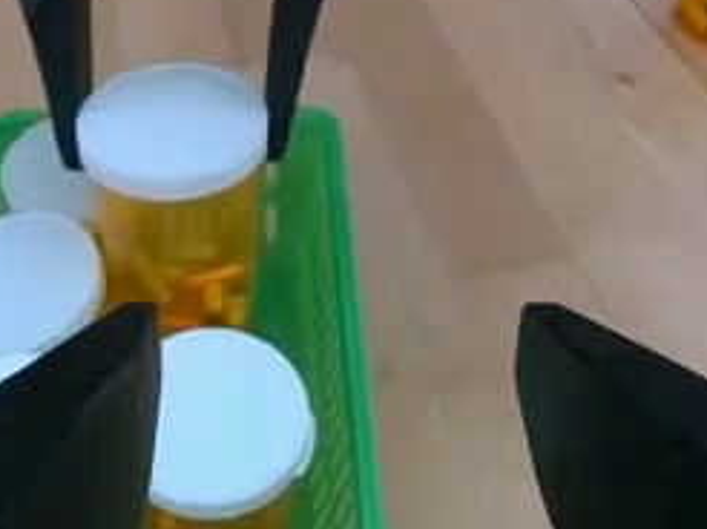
- Suppose the arm on whichever side of the frame is closer handles the white cap at <173, 119>. Is that the left-side arm?
- Yes.
- Would shoving the white cap at <173, 119> rightward bring it closer to the middle of the picture?
- Yes.
